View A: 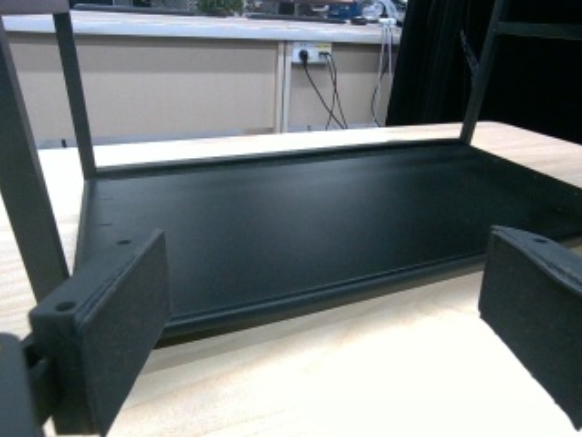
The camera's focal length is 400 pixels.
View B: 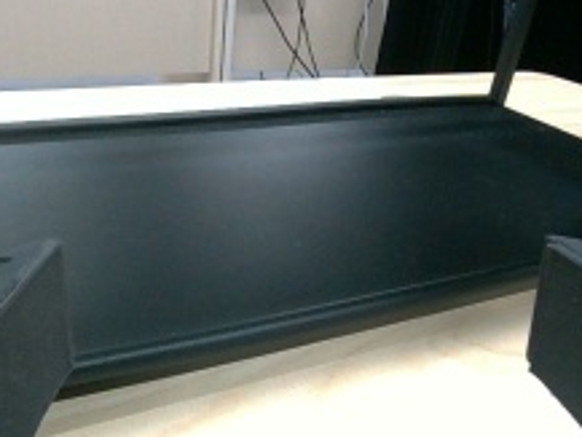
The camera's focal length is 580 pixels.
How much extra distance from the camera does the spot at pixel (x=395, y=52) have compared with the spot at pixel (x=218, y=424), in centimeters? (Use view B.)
127

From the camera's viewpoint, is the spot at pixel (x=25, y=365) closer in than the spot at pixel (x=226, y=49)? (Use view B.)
Yes

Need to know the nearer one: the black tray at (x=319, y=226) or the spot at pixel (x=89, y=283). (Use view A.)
spot at pixel (x=89, y=283)

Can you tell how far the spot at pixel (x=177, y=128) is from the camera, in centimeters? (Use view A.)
135

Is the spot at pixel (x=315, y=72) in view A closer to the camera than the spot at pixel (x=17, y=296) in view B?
No

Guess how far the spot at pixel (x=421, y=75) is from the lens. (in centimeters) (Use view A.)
133

